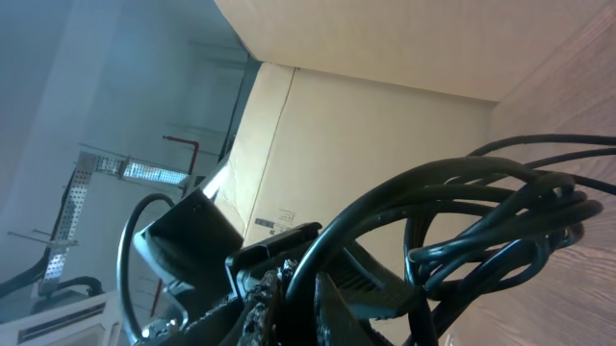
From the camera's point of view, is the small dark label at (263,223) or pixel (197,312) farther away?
small dark label at (263,223)
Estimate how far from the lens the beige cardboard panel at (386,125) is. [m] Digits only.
1.00
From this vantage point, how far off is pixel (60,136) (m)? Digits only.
2.07
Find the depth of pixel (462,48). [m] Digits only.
0.68
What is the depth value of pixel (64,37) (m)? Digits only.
2.00
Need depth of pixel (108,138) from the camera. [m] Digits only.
2.44
